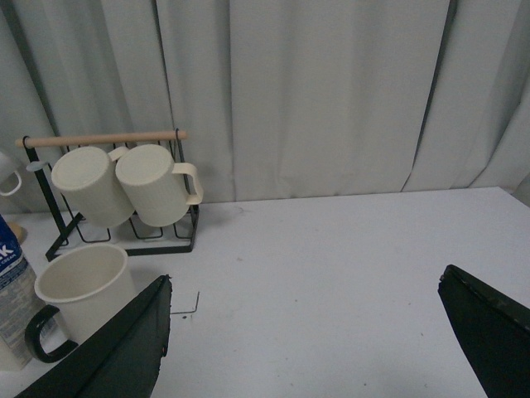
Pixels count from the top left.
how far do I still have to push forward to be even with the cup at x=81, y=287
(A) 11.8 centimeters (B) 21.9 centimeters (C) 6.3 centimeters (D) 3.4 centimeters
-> B
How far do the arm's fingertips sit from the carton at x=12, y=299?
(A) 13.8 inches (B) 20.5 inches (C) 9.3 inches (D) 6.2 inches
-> A
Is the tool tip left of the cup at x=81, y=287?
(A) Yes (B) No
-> B
